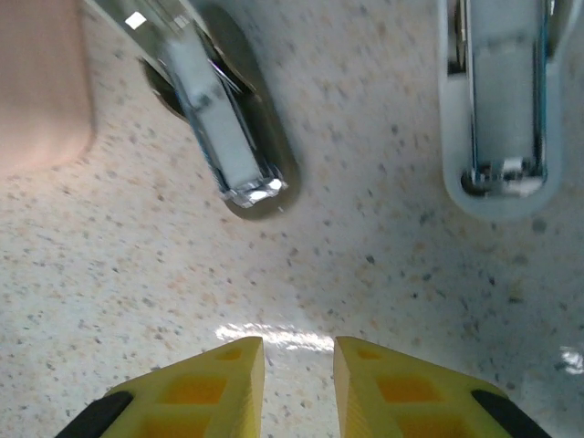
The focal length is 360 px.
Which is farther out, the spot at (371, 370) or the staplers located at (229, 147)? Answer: staplers located at (229, 147)
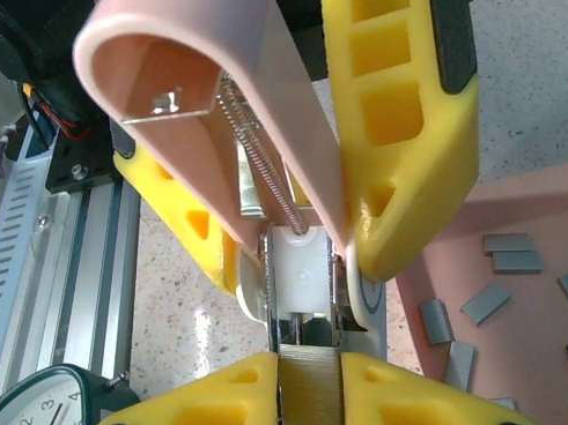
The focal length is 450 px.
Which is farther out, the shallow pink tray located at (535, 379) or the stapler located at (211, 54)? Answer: shallow pink tray
